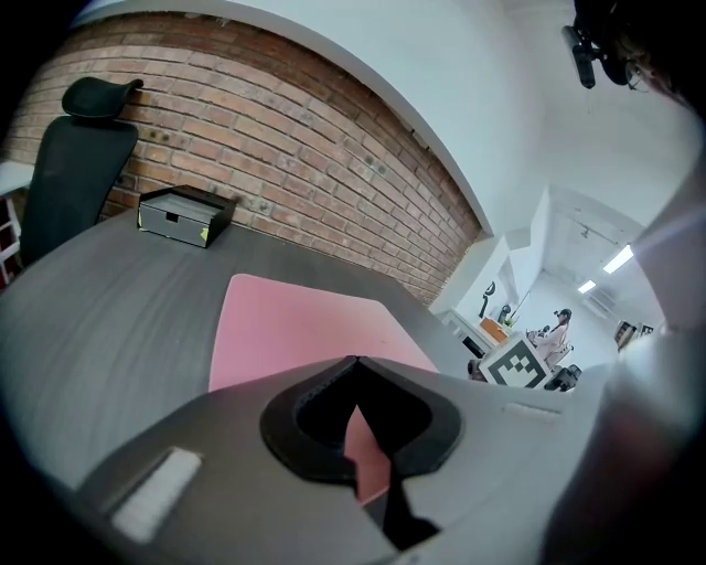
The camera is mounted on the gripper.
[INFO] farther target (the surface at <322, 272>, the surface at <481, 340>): The surface at <481, 340>
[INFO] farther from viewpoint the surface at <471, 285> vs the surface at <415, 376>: The surface at <471, 285>
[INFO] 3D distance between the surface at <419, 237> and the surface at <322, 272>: 66.2 centimetres
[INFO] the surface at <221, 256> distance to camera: 32.8 centimetres
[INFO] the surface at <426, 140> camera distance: 56.8 centimetres
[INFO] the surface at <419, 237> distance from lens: 93.4 centimetres
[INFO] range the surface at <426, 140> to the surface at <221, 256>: 87.1 centimetres
